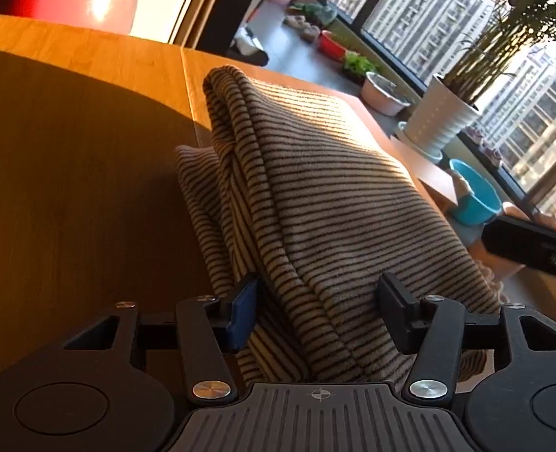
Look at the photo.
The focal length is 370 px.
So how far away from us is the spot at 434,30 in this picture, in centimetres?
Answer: 213.1 cm
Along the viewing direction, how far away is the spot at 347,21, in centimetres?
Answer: 272.6 cm
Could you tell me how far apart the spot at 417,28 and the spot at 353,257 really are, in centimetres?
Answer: 271.5 cm
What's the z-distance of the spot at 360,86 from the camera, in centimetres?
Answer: 227.4 cm
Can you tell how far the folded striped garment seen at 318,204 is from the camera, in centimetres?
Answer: 15.9 cm
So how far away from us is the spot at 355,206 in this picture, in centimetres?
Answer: 17.1 cm
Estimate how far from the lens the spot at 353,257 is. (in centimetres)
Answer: 15.5 cm
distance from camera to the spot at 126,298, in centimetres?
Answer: 17.0 cm
